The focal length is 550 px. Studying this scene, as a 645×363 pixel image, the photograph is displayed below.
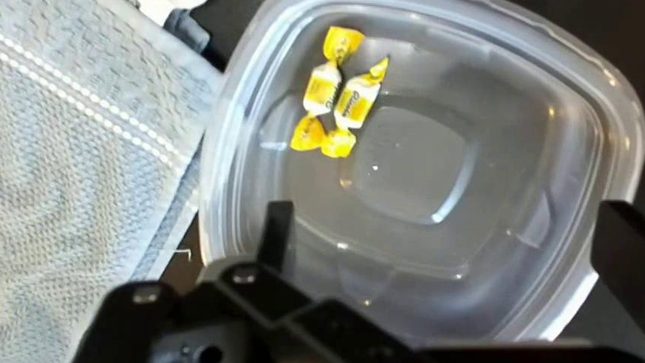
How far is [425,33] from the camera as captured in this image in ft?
0.786

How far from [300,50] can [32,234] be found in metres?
0.198

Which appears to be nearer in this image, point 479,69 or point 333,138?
point 479,69

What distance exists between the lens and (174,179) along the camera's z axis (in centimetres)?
29.9

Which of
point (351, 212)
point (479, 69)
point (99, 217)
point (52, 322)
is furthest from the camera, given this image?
point (52, 322)

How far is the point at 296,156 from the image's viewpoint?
0.283m

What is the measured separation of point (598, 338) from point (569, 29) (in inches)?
6.61

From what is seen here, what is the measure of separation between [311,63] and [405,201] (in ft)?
0.283

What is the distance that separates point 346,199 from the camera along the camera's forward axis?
291 millimetres

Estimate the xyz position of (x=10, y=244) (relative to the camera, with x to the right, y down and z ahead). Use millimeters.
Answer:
(-182, 37, 333)

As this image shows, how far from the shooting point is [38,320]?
0.349m

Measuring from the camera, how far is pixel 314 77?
0.819 feet

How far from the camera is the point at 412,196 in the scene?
0.285 meters

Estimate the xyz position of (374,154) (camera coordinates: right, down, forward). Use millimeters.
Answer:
(27, -14, 281)

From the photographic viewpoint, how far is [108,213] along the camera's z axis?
310 mm

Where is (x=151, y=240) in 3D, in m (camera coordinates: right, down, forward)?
(-0.097, 0.033, 0.320)

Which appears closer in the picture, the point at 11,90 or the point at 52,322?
the point at 11,90

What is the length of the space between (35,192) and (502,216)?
0.253 meters

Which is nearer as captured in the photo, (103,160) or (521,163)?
(521,163)

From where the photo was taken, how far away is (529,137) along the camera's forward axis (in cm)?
25.2

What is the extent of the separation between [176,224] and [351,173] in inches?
4.20

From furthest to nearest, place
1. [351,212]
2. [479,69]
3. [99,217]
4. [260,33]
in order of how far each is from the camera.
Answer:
[99,217] > [351,212] > [479,69] > [260,33]

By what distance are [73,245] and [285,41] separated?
0.606ft
